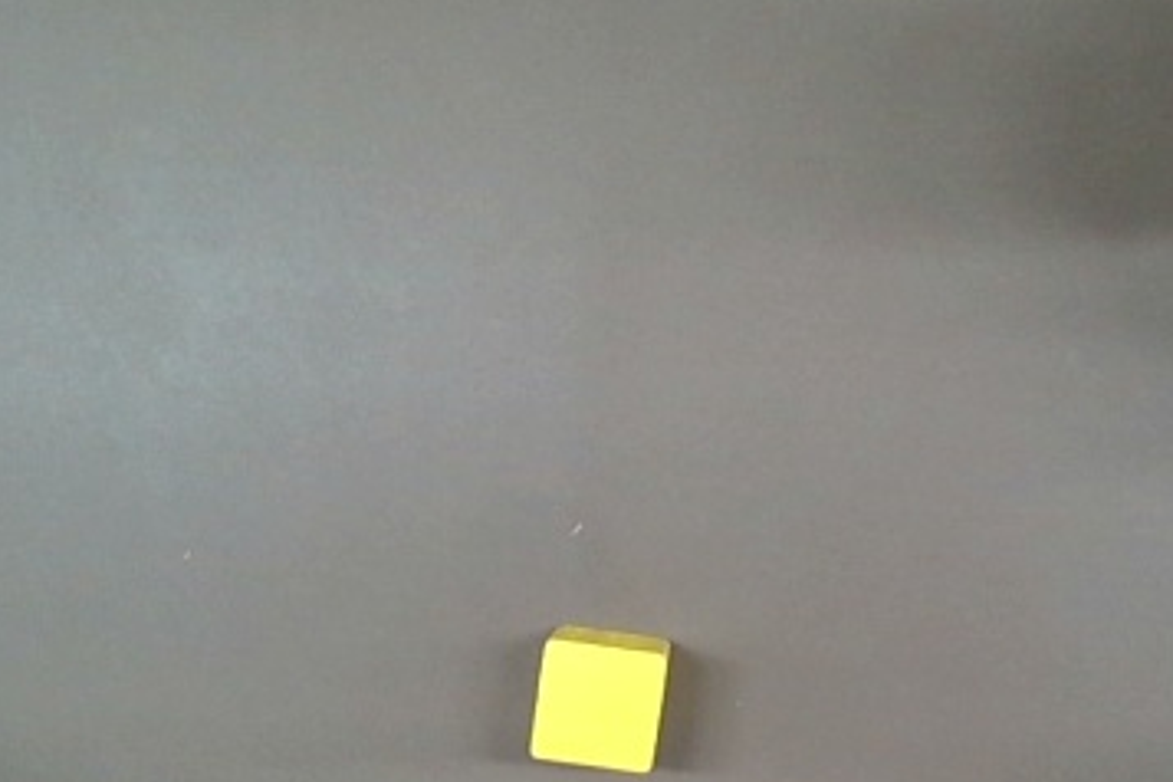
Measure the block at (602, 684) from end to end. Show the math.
Real span ≈ 5.4 cm
Endpoints: (591, 767), (609, 634)
Span in pixels = √((609 − 591)² + (767 − 634)²) = 134 px
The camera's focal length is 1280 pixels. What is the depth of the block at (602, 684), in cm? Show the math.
Distance = focal length × real span / span in pixels = 1280 × 5.4 / 134 = 51.6 cm
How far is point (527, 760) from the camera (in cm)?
56.5
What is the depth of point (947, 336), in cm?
54.7
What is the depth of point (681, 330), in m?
0.549
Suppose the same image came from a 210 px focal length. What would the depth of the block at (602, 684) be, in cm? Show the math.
Distance = focal length × real span / span in pixels = 210 × 5.4 / 134 = 8.5 cm
